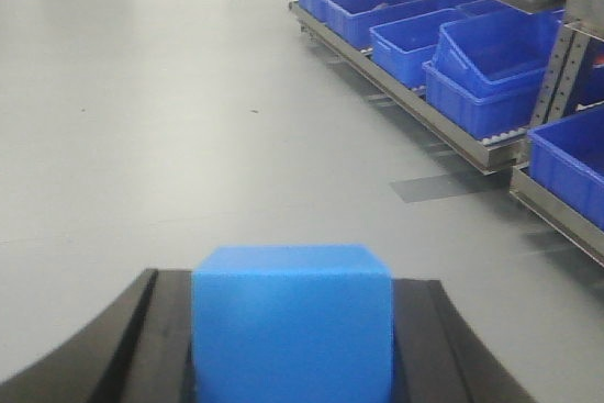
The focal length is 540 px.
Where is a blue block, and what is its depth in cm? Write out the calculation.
Position in the image: (293, 321)
Opposite edges: (193, 358), (391, 355)
Size in the image = √((391 − 193)² + (358 − 355)²) = 198 px
Physical size ≈ 3.5 cm
Distance = focal length × physical size / size in the image = 540 × 3.5 / 198 = 9.5 cm
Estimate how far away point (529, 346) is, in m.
1.369
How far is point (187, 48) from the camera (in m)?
2.917
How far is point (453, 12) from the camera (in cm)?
227.1
